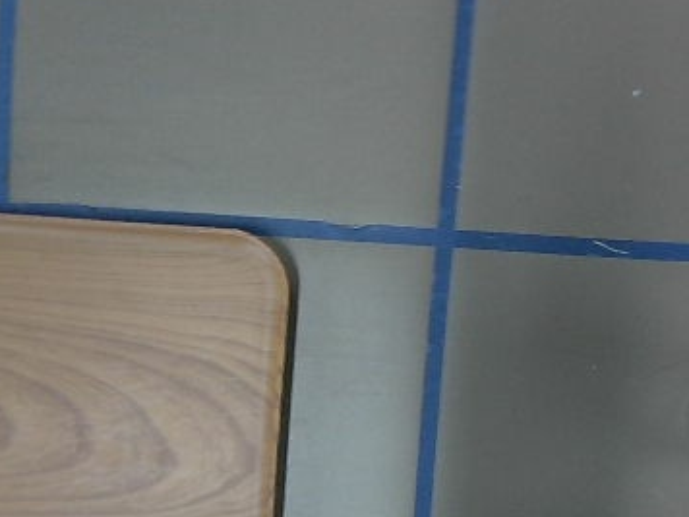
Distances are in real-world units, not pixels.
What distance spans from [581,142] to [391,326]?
0.144m

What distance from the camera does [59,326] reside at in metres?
0.507

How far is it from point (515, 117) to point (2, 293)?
296mm

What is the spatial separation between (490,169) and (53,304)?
9.86 inches

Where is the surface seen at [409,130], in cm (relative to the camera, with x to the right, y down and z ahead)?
(3.5, -6.9, 49.1)

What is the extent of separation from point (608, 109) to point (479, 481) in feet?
0.710

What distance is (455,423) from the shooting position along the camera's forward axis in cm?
49.2

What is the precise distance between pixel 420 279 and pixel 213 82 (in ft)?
0.506

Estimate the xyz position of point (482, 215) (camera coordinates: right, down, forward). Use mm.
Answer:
(76, -23, 489)

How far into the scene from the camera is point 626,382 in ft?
1.588

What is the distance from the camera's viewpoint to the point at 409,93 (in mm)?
491

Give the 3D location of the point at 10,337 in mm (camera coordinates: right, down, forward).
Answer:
(-183, 44, 509)

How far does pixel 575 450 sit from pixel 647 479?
4.4 cm

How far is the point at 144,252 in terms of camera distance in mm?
502

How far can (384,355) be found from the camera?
494 mm

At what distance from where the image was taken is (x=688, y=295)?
18.92 inches

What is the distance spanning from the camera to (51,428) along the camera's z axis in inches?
19.99

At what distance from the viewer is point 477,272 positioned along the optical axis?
490mm
